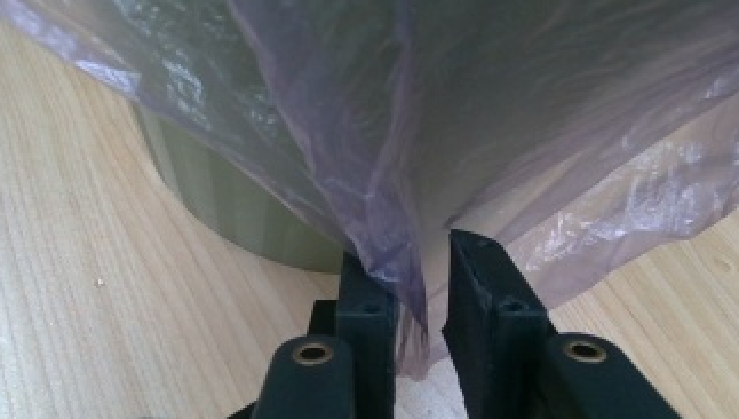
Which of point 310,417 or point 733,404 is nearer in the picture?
point 310,417

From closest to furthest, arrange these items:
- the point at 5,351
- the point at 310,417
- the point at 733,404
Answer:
1. the point at 310,417
2. the point at 5,351
3. the point at 733,404

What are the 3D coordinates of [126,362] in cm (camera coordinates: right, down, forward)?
(-7.6, 4.8, 15.5)

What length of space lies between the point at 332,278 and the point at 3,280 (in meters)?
0.107

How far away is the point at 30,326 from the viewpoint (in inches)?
6.02

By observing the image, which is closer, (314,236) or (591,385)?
(591,385)

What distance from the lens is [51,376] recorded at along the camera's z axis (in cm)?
14.8

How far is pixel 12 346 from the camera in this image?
5.86 inches

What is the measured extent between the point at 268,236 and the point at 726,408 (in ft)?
0.672

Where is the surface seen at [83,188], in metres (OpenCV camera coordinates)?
(-0.102, -0.007, 0.178)

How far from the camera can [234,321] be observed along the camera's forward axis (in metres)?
0.170

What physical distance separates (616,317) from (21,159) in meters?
0.243

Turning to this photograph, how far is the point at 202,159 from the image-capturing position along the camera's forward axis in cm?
14.5

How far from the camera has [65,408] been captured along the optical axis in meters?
0.144

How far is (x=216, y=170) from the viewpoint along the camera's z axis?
5.72 inches

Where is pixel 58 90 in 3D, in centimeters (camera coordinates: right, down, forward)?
(-12.0, -4.6, 19.5)

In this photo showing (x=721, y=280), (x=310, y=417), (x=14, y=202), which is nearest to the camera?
(x=310, y=417)

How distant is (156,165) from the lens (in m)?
0.184

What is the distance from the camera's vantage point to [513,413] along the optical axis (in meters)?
0.076

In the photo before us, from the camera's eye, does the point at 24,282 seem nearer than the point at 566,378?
No

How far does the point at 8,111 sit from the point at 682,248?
0.985ft

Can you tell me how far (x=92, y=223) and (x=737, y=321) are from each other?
281 millimetres
